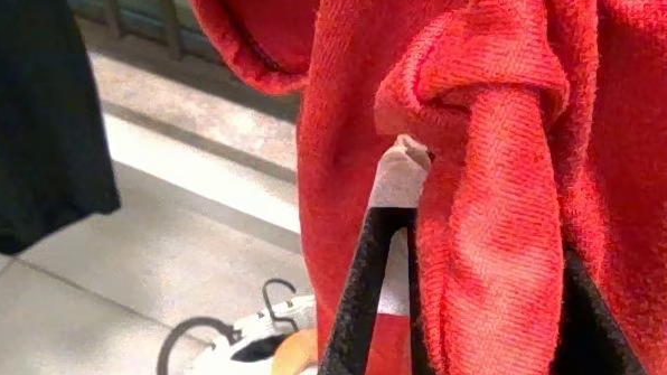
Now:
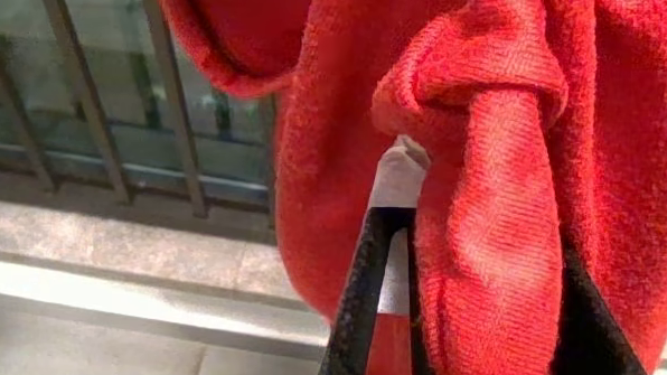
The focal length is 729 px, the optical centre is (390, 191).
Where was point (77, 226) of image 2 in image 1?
[253, 120]
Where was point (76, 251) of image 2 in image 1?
[247, 141]
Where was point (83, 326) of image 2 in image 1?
[234, 229]
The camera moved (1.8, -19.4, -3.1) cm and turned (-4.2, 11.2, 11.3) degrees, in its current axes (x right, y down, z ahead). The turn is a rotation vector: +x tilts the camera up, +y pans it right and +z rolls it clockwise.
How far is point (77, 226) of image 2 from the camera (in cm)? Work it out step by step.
In image 1: (253, 120)
Lens distortion: small
Corrected for the turn = (253, 120) rotated by (4.2, -11.2, -11.3) degrees = (79, 105)
Parallax in y = 105 - 226 = -121 px
Pixels from centre = 105 - 191 = -86 px
Depth = (focal length · move down - pixels from centre · move ahead) / parallax = (729 · (-19.4) - (-86) · (-3.1)) / (-121) = (-14142.6 - 266.6) / (-121) = -14409.2 / (-121) = 119.1 cm
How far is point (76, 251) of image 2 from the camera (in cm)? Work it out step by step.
In image 1: (247, 141)
Lens distortion: small
Corrected for the turn = (247, 141) rotated by (4.2, -11.2, -11.3) degrees = (77, 128)
Parallax in y = 128 - 251 = -123 px
Pixels from centre = 128 - 191 = -63 px
Depth = (focal length · move down - pixels from centre · move ahead) / parallax = (729 · (-19.4) - (-63) · (-3.1)) / (-123) = (-14142.6 - 195.3) / (-123) = -14337.9 / (-123) = 116.6 cm
